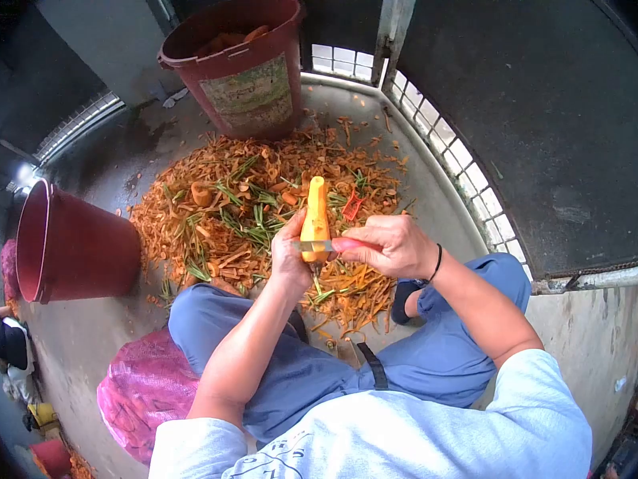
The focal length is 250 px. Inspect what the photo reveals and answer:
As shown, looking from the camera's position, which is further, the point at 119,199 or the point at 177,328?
the point at 119,199

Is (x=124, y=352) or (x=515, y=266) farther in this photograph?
(x=124, y=352)

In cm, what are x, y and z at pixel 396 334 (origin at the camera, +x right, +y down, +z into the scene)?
(27.9, 34.2, 80.6)

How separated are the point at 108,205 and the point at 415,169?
1494mm

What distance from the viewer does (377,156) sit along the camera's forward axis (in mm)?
916

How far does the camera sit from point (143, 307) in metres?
0.823

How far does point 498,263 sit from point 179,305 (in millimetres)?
565

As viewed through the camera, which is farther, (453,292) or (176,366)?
(176,366)

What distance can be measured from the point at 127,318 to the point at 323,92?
1376mm

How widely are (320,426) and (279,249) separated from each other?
25.0 cm

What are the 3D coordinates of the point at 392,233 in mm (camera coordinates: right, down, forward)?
(93, -8, 302)

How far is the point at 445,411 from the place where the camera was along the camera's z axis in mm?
224

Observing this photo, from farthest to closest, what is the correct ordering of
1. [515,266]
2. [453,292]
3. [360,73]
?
[360,73]
[515,266]
[453,292]

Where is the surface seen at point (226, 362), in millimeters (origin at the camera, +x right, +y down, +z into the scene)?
(-136, 177, 307)

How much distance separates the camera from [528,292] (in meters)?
0.328

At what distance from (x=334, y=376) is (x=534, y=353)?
1.163 feet

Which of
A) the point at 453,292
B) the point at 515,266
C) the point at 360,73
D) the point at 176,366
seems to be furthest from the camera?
the point at 360,73

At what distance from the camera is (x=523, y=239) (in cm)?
57.9

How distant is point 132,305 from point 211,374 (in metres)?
0.853

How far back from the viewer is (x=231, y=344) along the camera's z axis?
12.82 inches

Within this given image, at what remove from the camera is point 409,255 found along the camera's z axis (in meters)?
0.304

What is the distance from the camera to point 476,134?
1.947 feet

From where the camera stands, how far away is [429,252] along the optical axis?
0.318m
